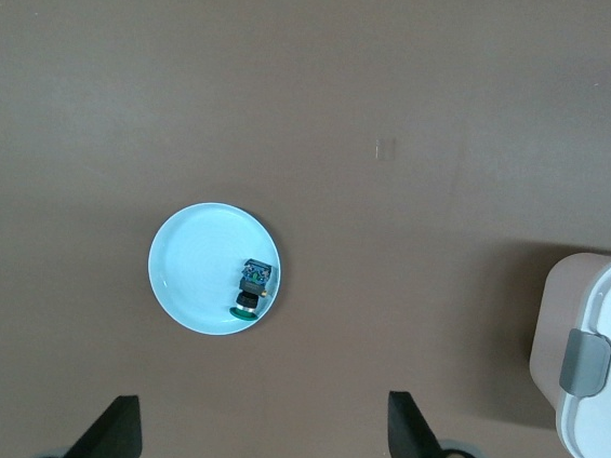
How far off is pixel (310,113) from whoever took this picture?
~21.7 inches.
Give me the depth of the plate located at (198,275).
~23.2 inches.
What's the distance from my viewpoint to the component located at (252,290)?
~21.9 inches.
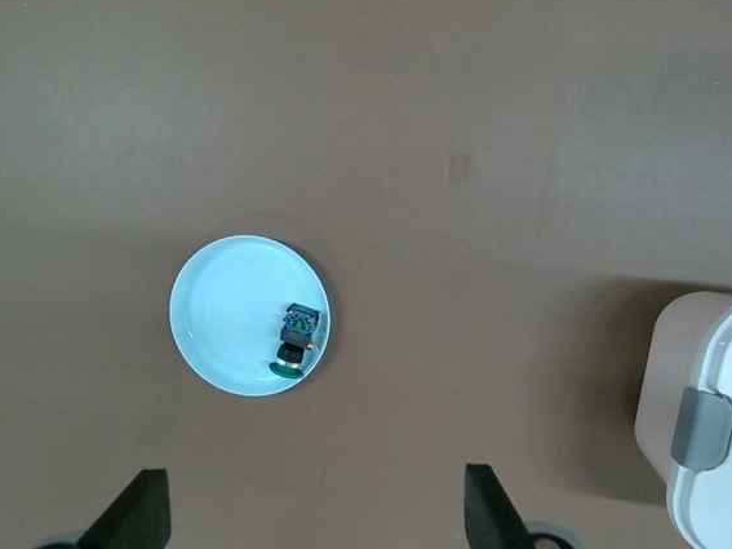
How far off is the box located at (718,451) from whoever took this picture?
~16.2 inches.
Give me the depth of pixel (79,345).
~23.5 inches.
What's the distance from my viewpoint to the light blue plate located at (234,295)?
~22.5 inches.
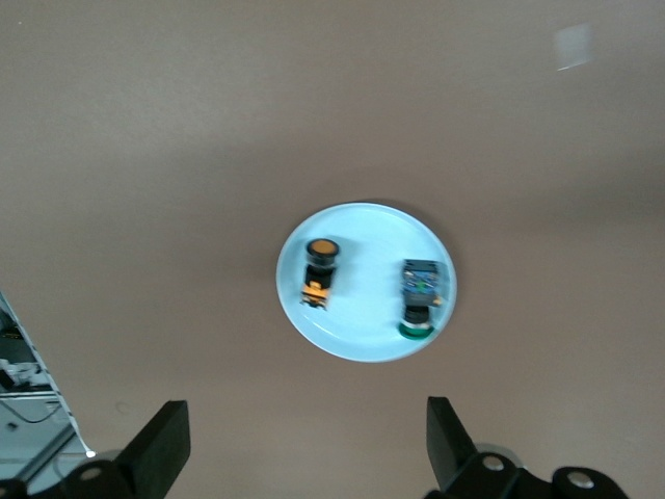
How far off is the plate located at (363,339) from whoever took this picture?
~18.3 inches.
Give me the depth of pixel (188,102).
~15.4 inches.
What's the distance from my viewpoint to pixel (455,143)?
~14.5 inches.
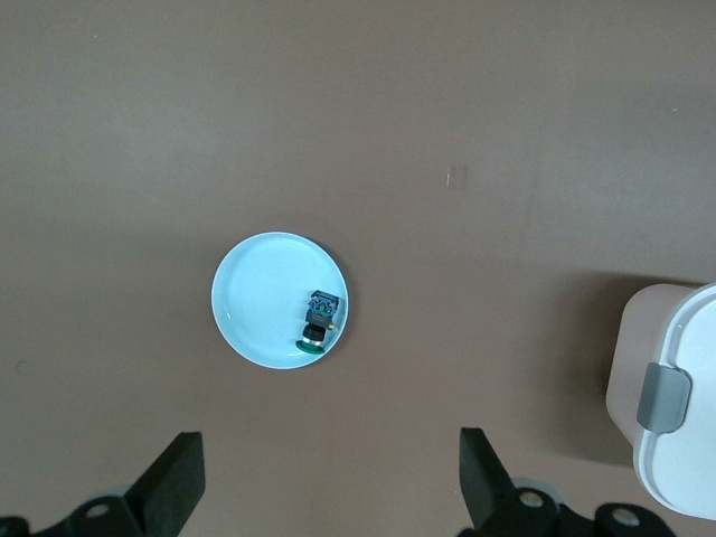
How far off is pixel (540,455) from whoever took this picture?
~23.1 inches.
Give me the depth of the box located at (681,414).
~16.5 inches.
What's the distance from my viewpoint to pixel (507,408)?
~22.9 inches.
